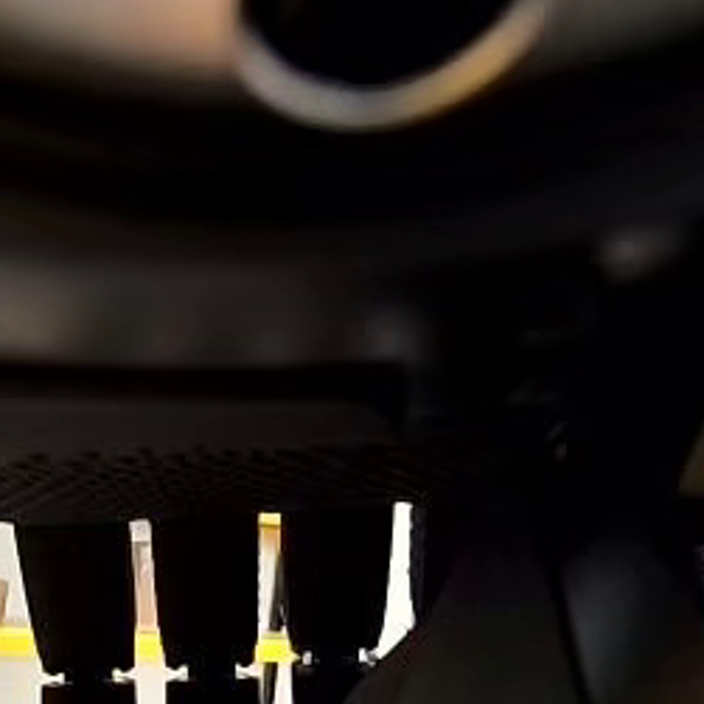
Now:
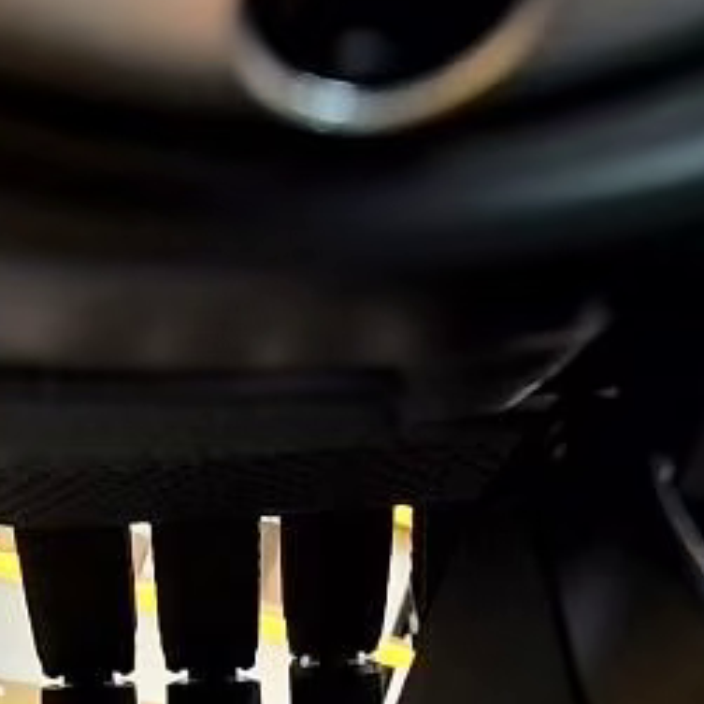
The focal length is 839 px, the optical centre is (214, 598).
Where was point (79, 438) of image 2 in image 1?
on the gripper
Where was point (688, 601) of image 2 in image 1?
on the gripper
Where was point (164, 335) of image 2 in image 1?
on the gripper
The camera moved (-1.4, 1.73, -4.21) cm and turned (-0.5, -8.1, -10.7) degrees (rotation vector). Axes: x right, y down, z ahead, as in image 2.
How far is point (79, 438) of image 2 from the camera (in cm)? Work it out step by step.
Match in image 1: it moves with the camera, so can't triangulate
Estimated depth: about 6.5 cm
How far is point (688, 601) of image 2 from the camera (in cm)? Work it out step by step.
Match in image 1: it moves with the camera, so can't triangulate
Estimated depth: about 5.4 cm
